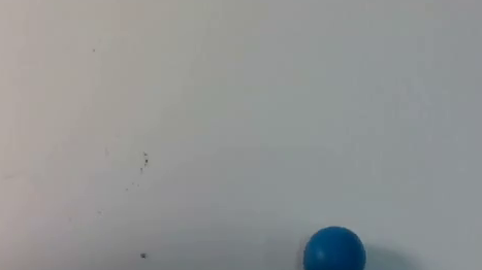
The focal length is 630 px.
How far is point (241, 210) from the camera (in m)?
0.48
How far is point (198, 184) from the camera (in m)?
0.49
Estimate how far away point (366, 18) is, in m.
0.55
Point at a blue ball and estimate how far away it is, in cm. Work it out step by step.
Pixel: (333, 255)
Opposite edges: (303, 258), (365, 258)
Apparent span = 365 − 303 = 62 px
Real span ≈ 4.2 cm
Distance from the camera = focal length × real span ÷ apparent span = 630 × 4.2 ÷ 62 = 42.7 cm
